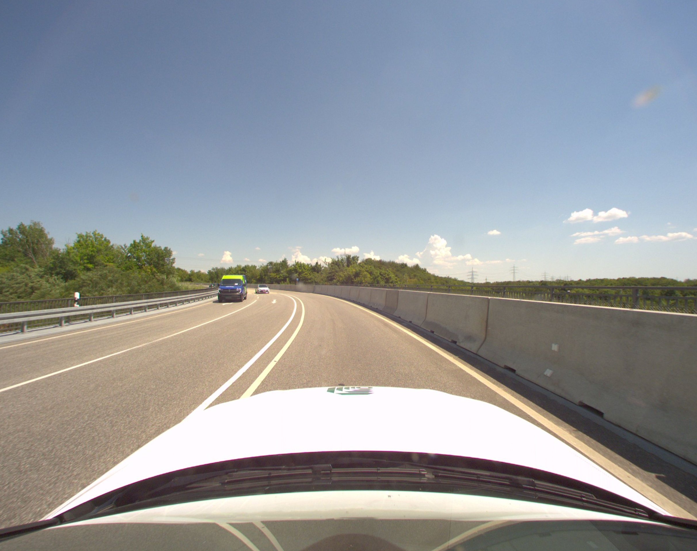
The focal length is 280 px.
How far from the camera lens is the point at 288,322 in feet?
36.2

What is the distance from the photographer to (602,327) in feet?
10.4

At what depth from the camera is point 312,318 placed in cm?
1222

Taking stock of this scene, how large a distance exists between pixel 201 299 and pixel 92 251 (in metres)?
41.9

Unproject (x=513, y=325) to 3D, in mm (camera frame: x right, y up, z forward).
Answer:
(2778, -834, 4728)

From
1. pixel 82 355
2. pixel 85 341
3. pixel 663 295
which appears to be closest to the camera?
pixel 663 295

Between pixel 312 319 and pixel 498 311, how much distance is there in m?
8.03

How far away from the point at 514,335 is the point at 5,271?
264 ft

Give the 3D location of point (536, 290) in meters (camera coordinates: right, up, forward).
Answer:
(5.62, -0.44, 8.42)

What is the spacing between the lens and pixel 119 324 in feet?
37.7

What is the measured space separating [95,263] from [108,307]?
5348 cm

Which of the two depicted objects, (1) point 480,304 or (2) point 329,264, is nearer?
(1) point 480,304

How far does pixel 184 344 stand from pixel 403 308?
25.7 feet

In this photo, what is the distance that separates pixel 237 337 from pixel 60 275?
59807 millimetres

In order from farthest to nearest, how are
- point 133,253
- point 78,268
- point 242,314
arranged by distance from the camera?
point 133,253
point 78,268
point 242,314

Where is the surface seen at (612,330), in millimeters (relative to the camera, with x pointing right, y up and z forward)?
(2863, -590, 3062)

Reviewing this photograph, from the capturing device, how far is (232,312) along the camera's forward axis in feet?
51.8

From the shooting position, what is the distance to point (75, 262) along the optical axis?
4943 centimetres

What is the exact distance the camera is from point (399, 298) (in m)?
12.3

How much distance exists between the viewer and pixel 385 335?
25.7 ft

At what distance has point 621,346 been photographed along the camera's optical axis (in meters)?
2.91

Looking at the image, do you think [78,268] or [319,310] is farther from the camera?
[78,268]

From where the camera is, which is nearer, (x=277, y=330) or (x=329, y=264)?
(x=277, y=330)
